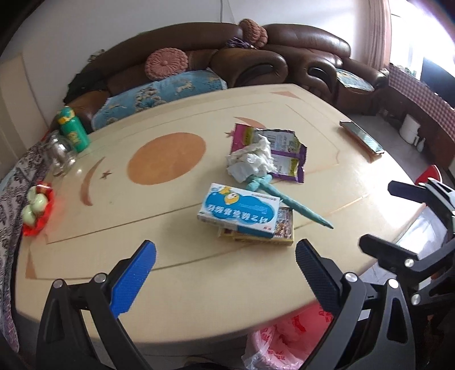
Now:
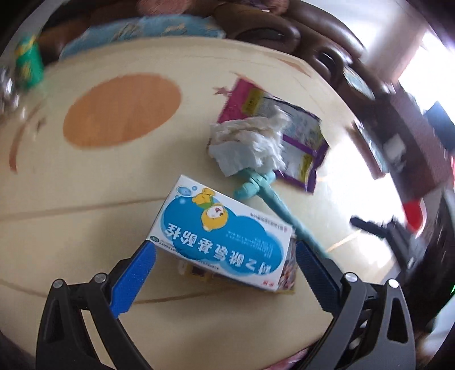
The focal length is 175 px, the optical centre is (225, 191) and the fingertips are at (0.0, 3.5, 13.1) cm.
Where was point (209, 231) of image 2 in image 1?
[229, 204]
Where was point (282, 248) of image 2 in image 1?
[273, 209]
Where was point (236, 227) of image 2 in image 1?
[243, 201]
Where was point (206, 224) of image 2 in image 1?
[227, 201]
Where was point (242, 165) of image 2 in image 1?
[247, 174]
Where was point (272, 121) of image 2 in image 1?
[258, 144]
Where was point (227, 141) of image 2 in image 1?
[235, 163]
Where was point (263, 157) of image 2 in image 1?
[258, 166]
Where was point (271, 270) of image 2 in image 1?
[267, 220]
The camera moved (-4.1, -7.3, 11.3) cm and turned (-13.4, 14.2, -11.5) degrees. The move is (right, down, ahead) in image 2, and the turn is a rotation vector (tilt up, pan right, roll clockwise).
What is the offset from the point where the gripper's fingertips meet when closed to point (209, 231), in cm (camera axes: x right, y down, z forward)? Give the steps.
Match in image 1: (229, 204)
Lens distortion: small
Corrected for the turn = (229, 204) rotated by (13.4, -14.2, 11.5) degrees = (186, 159)
Parallax in y = 159 - 231 = -72 px
Pixels from centre = 159 - 191 = -32 px
Depth = (focal length * move down - pixels from centre * move ahead) / parallax = (175 * (-7.3) - (-32) * 11.3) / (-72) = (-1277.5 - (-361.6)) / (-72) = -915.9 / (-72) = 12.7 cm
Right of the camera = (x - centre x) * depth / focal length = (209 - 225) * 12.7 / 175 = -1.2 cm
Down from the camera = (y - centre y) * depth / focal length = (231 - 191) * 12.7 / 175 = 2.9 cm
Offset = (right, down, depth) - fingertips = (-1.2, 2.9, 12.7) - (0.0, 3.5, 13.1) = (-1.2, -0.6, -0.4) cm
Between the fingers? yes
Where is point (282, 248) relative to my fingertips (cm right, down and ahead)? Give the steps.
Match in image 1: (273, 209)
Lens distortion: small
Corrected for the turn = (273, 209) rotated by (13.4, -14.2, 11.5) degrees = (228, 173)
Parallax in y = 173 - 248 = -75 px
Pixels from centre = 173 - 191 = -18 px
Depth = (focal length * move down - pixels from centre * move ahead) / parallax = (175 * (-7.3) - (-18) * 11.3) / (-75) = (-1277.5 - (-203.4)) / (-75) = -1074.1 / (-75) = 14.3 cm
Right of the camera: about 5.0 cm
Down from the camera: about 5.0 cm
Offset = (right, down, depth) - fingertips = (5.0, 5.0, 14.3) - (0.0, 3.5, 13.1) = (5.0, 1.5, 1.2) cm
Between the fingers? no
